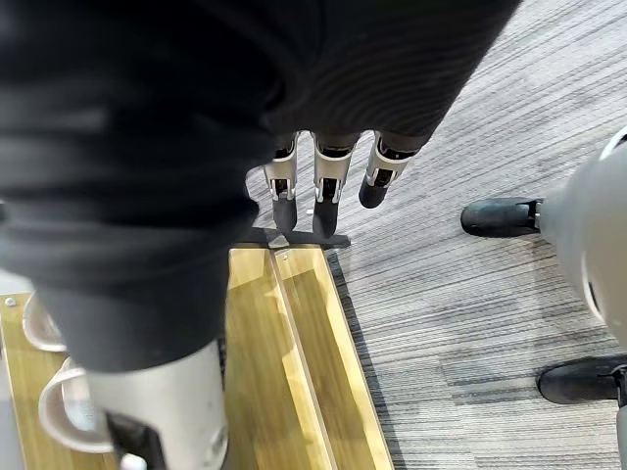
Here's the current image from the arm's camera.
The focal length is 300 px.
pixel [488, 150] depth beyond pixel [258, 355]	3.7 inches
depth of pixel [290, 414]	16.1 inches
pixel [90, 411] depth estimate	11.7 inches
